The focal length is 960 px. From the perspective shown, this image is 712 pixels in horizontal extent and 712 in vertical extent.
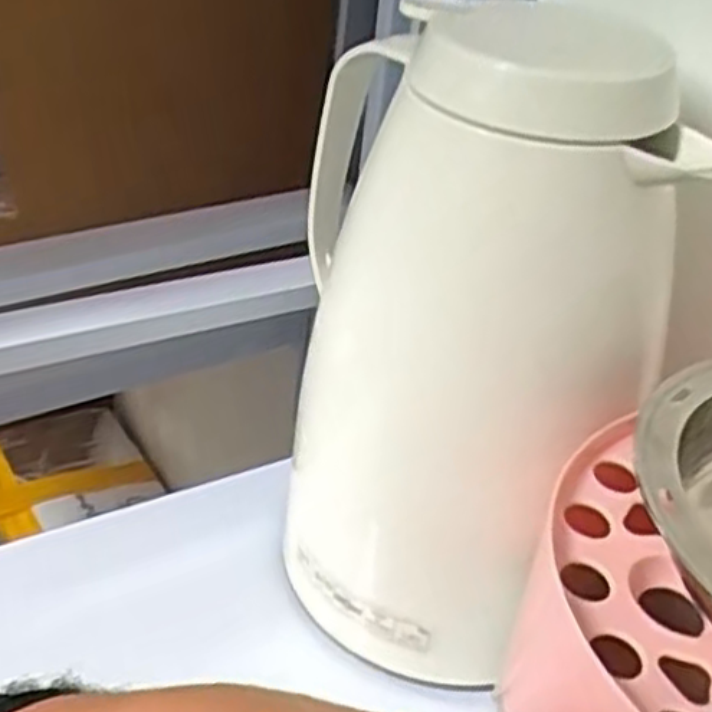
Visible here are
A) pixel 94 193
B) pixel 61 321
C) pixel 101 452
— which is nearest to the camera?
pixel 61 321

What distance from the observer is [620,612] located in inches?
10.90

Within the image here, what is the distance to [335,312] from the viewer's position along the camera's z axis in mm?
398

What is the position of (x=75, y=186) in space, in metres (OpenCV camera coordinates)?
(-0.205, -0.124, 0.692)

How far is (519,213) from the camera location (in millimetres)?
331

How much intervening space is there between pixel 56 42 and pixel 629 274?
0.339 meters

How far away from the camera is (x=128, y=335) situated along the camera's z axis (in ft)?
1.475

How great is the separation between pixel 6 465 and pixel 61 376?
66.2cm

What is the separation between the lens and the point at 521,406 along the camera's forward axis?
0.364 metres

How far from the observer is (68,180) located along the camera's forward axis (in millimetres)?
680

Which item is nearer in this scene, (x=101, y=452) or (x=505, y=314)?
(x=505, y=314)

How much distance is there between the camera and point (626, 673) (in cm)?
26.0

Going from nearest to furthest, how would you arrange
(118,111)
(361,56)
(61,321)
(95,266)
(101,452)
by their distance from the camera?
1. (361,56)
2. (61,321)
3. (95,266)
4. (118,111)
5. (101,452)

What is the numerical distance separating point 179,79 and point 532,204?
361 mm

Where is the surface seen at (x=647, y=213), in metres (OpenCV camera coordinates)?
(0.099, -0.048, 0.327)

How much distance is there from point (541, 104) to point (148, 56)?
0.342 meters

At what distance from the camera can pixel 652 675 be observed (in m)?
0.260

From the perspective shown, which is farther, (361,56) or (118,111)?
(118,111)

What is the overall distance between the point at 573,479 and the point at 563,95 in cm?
12.5

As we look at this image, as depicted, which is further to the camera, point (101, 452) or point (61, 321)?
point (101, 452)

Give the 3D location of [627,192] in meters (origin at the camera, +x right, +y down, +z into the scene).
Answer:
(0.090, -0.054, 0.320)

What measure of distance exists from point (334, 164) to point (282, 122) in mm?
332

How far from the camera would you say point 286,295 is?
1.601 ft
